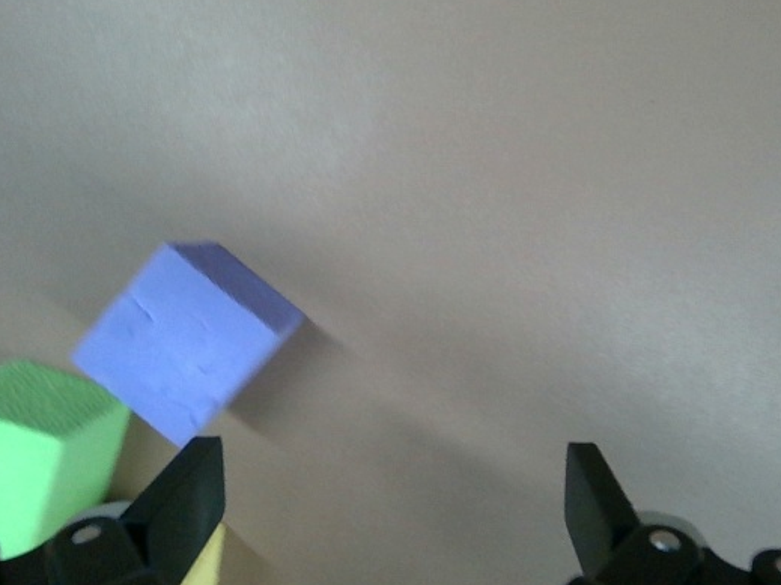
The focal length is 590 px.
**If a reach ended at the purple block @ (194, 324) instead of the green block @ (33, 441), which way must the arm go to fix it, right or left?**
left

**Suppose something hits the purple block @ (194, 324) on the side next to the green block @ (33, 441). Does the purple block @ (194, 324) move right or left in the image?**
right

